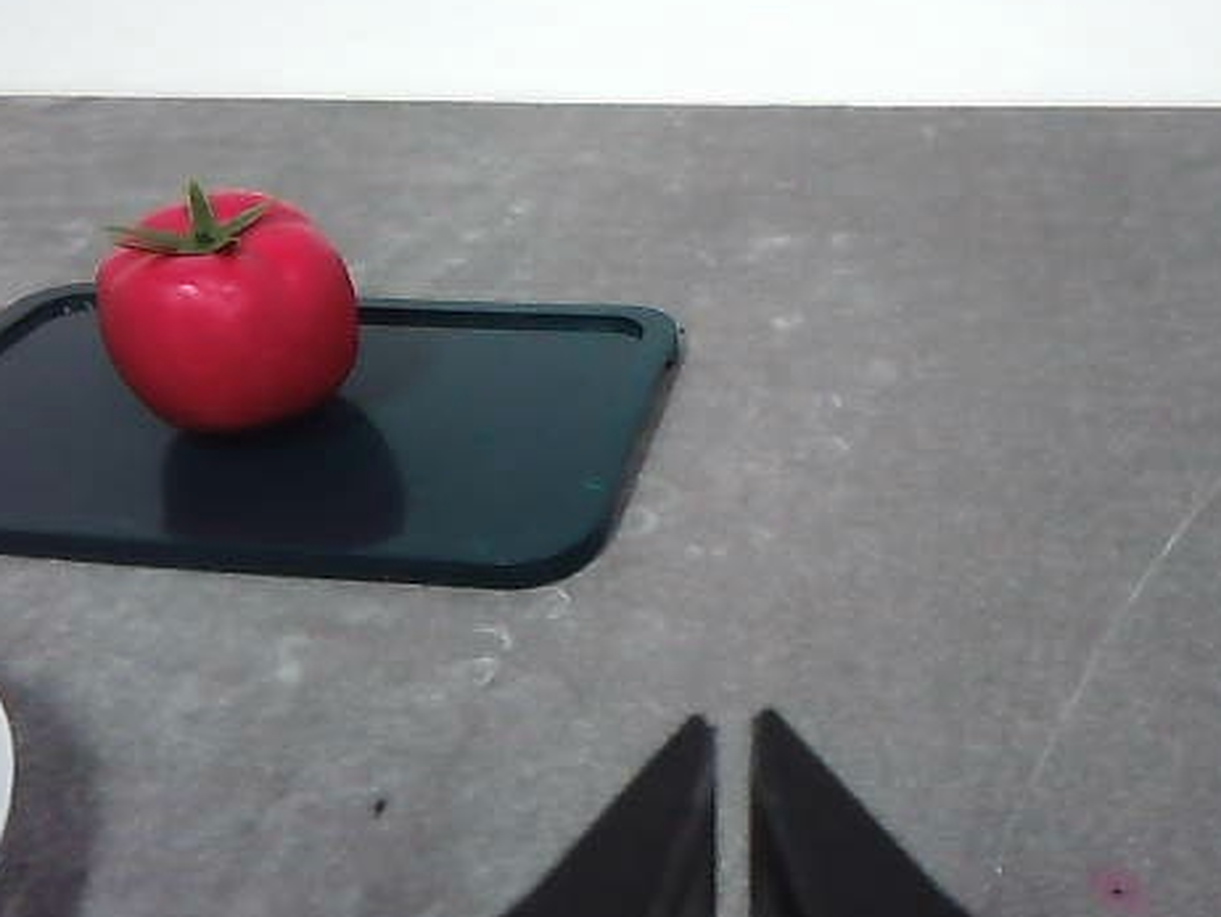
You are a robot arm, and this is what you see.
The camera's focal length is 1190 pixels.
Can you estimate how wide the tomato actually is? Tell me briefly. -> Close to 75 mm.
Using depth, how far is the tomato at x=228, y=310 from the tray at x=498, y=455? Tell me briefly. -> About 90 mm apart.
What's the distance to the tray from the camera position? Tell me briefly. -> Around 380 mm.
